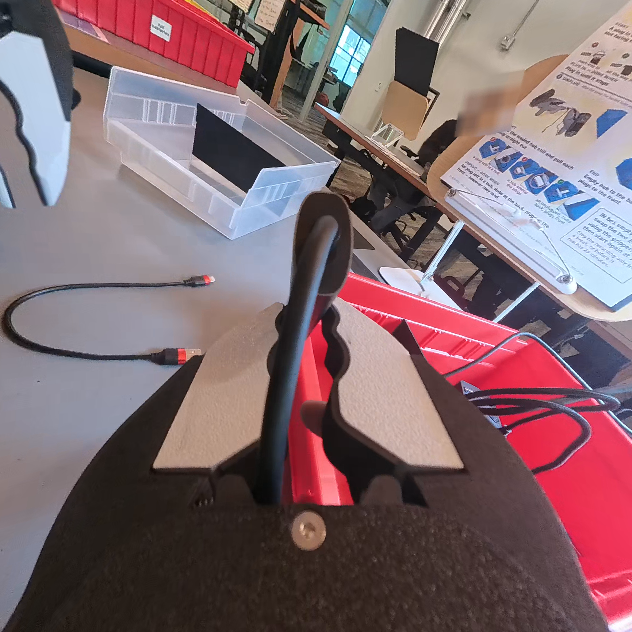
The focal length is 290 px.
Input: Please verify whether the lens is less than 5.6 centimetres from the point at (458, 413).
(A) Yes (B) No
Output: B
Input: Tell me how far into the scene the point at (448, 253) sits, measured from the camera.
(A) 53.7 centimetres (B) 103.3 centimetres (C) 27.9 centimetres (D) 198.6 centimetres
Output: D
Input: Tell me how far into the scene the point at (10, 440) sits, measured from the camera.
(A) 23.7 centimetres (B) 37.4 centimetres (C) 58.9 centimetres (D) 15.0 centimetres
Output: D
